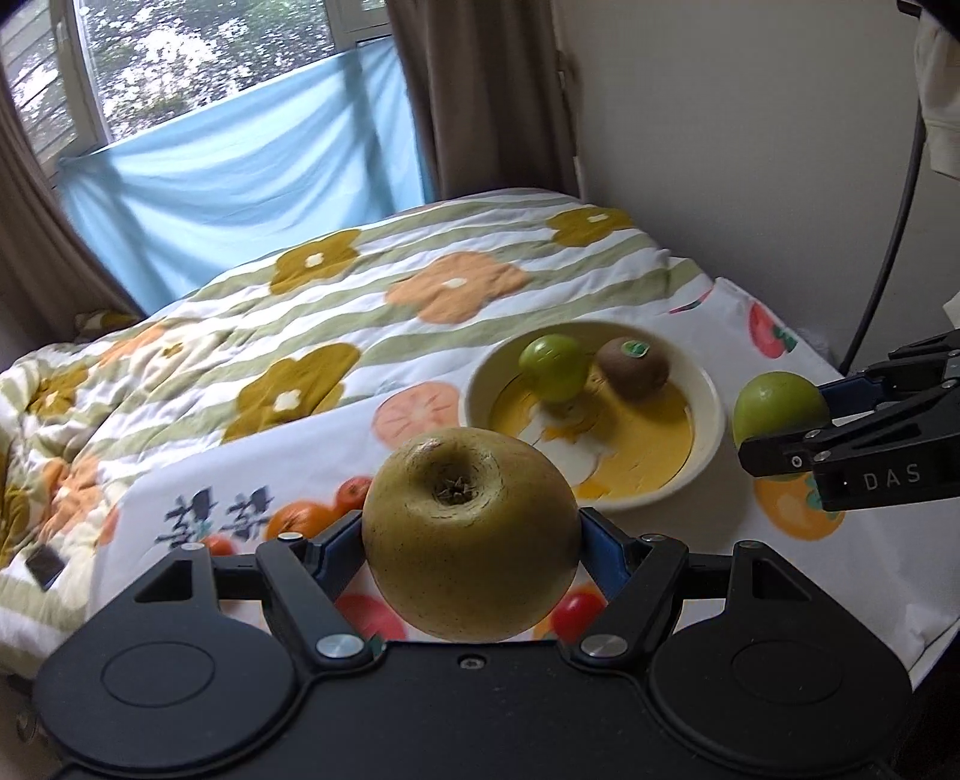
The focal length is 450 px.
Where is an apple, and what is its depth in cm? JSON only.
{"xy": [471, 524], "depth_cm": 11.1}
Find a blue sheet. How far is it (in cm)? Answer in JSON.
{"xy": [311, 153], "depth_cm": 128.6}
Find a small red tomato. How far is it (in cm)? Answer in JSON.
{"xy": [351, 494], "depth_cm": 30.4}
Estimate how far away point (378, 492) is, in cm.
12.4
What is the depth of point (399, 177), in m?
1.457
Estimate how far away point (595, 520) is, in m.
0.124
